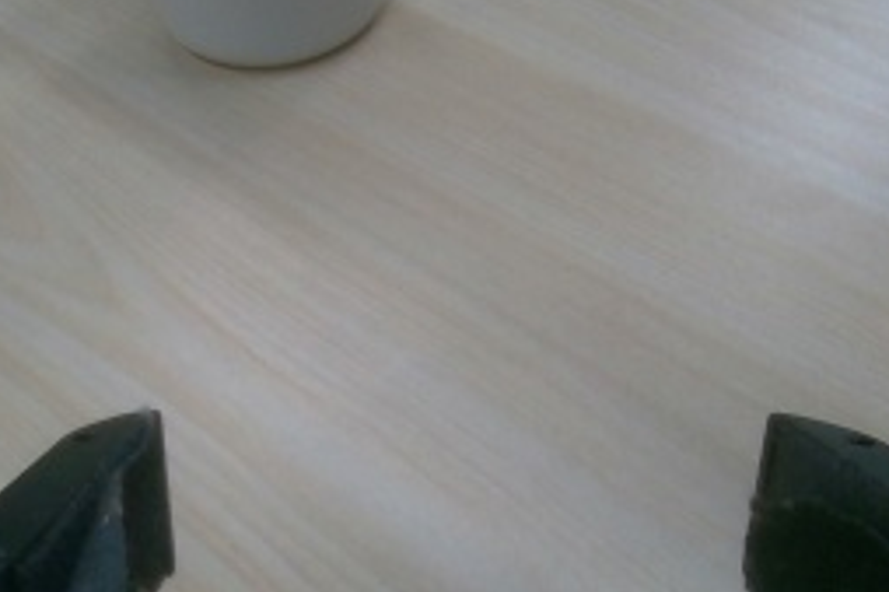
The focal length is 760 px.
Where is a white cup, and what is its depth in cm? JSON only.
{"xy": [246, 22], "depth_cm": 20.4}
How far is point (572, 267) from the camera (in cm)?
17.5
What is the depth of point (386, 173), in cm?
19.4
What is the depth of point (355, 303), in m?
0.174
